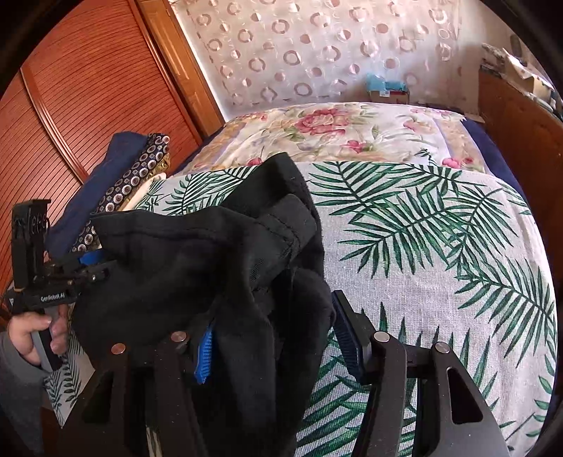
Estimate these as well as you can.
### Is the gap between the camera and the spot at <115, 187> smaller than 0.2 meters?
No

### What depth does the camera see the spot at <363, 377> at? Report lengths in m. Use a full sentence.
The spot at <363, 377> appears at a camera distance of 0.065 meters.

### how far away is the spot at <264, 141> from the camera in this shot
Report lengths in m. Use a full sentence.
The spot at <264, 141> is at a depth of 0.847 meters.

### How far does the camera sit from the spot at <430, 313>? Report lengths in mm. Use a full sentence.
From where the picture was taken, the spot at <430, 313> is about 121 millimeters away.

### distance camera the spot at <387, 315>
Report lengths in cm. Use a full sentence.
The depth of the spot at <387, 315> is 13.2 centimeters.

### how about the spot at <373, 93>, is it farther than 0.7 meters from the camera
Yes

